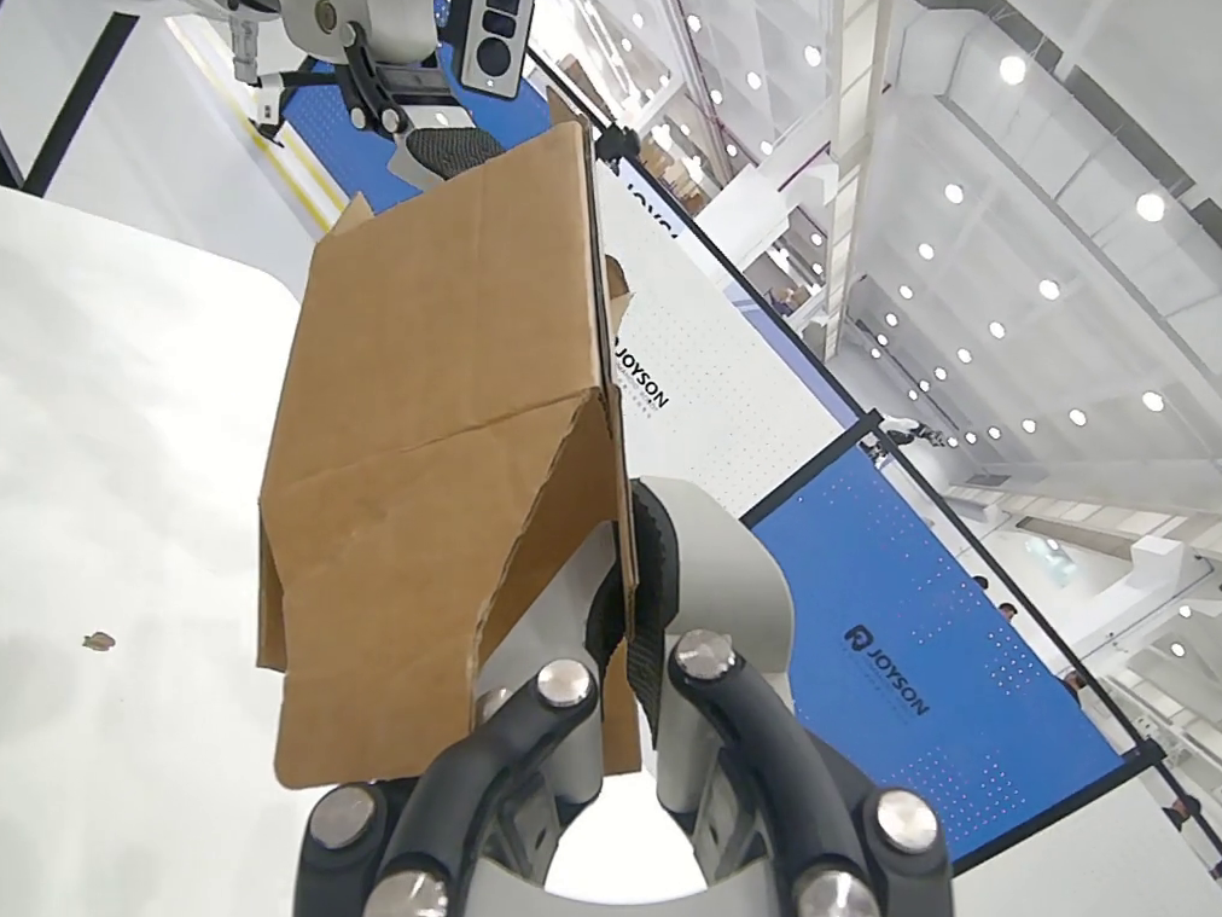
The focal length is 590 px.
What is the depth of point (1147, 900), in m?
1.844
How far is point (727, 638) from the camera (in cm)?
8.6
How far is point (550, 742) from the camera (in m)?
0.074
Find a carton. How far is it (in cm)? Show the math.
Location: (438, 398)
Endpoints: (269, 453), (619, 456)
Apparent span = √((619 − 269)² + (456 − 453)²) = 350 px
Physical span ≈ 6.9 cm
Depth = focal length × physical span / apparent span = 590 × 6.9 / 350 = 11.6 cm
